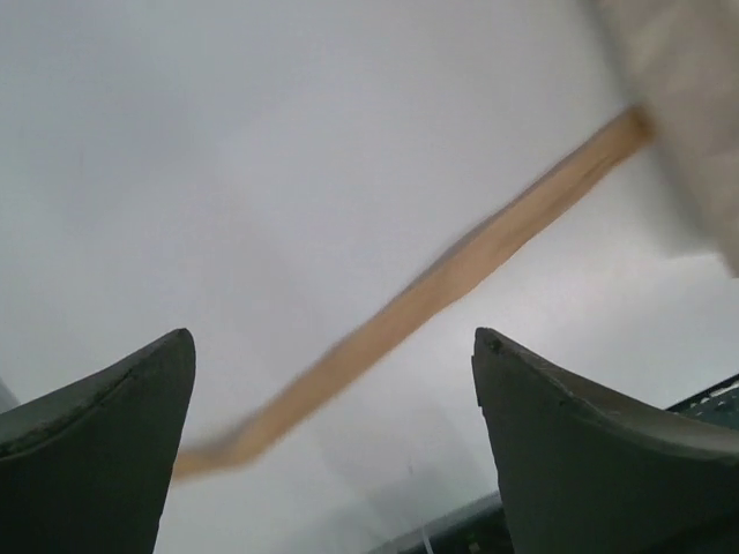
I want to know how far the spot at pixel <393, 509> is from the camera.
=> 38.6 cm
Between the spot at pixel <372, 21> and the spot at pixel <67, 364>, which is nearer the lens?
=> the spot at pixel <372, 21>
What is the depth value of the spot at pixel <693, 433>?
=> 7.5 cm
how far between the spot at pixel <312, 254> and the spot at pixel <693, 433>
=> 27.9 cm
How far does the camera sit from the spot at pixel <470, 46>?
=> 30.8 cm
